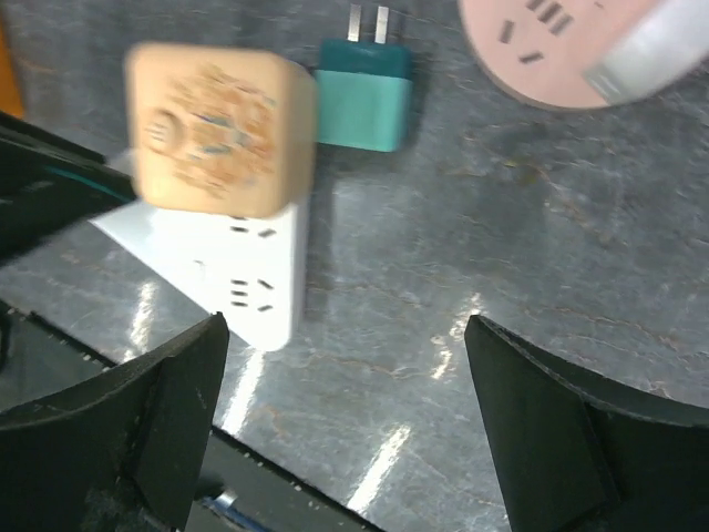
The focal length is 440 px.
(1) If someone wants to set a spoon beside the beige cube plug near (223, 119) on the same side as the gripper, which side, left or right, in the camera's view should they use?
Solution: right
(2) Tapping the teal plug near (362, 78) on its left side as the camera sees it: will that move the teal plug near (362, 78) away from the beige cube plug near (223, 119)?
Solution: yes
